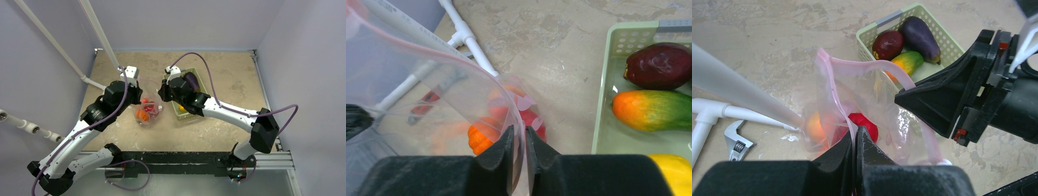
What lateral offset do the fingertips have to make up to be aligned with the yellow pepper at pixel (672,167), in inches? Answer in JSON. Use signs: + is right.
Answer:
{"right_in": 7.2}
